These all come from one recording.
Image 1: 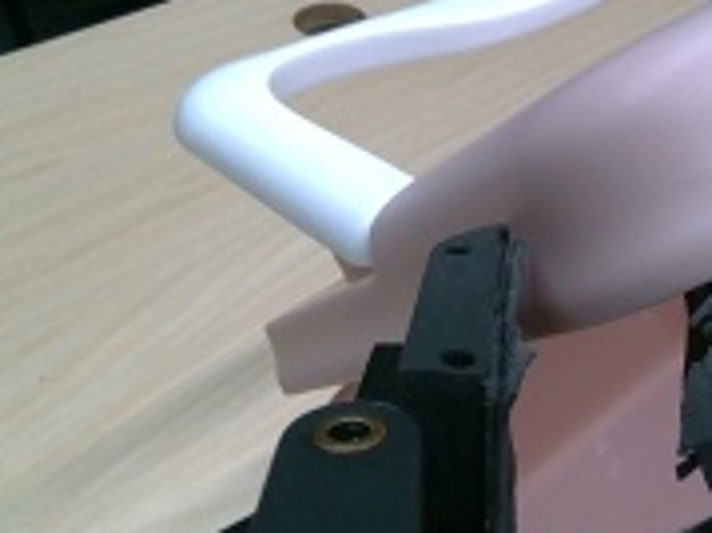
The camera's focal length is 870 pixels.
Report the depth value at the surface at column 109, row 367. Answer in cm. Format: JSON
{"answer_cm": 39.7}
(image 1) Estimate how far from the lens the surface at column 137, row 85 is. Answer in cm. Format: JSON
{"answer_cm": 55.1}
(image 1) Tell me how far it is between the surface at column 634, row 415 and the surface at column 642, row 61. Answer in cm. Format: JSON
{"answer_cm": 30.1}
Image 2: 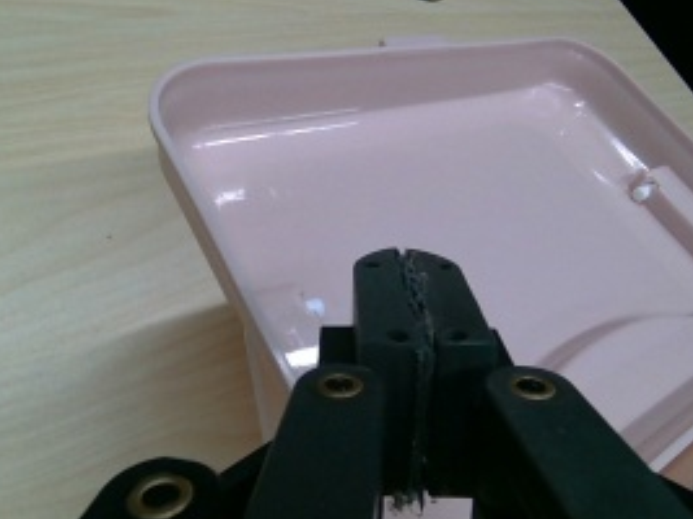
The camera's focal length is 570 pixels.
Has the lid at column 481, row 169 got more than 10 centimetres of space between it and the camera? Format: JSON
{"answer": true}
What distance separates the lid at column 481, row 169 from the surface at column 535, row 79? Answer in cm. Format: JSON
{"answer_cm": 7.1}
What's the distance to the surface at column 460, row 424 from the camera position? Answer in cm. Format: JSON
{"answer_cm": 8.3}
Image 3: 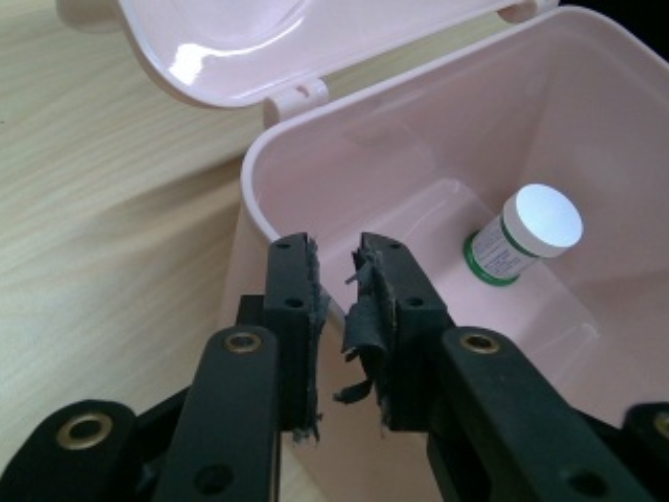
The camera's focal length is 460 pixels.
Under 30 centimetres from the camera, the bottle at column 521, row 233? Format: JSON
{"answer": true}
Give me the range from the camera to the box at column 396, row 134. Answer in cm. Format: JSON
{"answer_cm": 20.0}
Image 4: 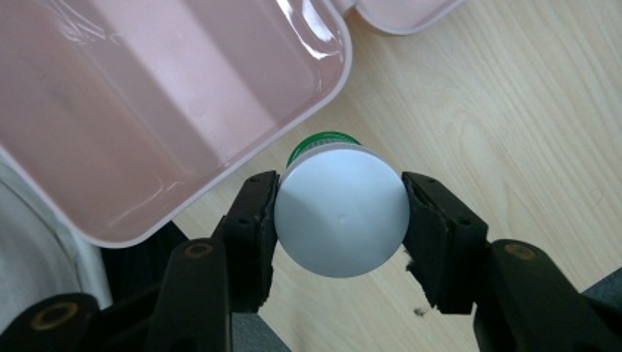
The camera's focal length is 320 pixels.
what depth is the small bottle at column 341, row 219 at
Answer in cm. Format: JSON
{"answer_cm": 9.1}
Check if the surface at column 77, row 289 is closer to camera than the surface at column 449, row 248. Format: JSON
{"answer": false}
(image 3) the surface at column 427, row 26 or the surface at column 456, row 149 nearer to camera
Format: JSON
{"answer": "surface at column 427, row 26"}
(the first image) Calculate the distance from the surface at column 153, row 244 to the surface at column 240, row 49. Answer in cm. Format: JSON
{"answer_cm": 18.4}
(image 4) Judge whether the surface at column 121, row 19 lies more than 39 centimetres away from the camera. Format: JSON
{"answer": false}
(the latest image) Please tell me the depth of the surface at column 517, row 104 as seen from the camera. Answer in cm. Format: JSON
{"answer_cm": 27.5}
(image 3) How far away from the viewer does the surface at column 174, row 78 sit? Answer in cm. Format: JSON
{"answer_cm": 16.2}
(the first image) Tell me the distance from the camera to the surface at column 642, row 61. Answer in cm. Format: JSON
{"answer_cm": 9.0}
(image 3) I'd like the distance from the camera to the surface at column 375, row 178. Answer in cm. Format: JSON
{"answer_cm": 22.9}
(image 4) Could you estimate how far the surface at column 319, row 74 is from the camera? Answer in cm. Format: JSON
{"answer_cm": 26.3}
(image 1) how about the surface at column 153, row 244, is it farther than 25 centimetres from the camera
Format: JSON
{"answer": true}
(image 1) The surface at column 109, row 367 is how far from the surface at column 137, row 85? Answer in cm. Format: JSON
{"answer_cm": 21.7}
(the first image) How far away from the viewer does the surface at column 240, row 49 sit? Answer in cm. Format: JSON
{"answer_cm": 58.0}
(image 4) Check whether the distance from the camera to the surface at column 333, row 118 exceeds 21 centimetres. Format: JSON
{"answer": true}
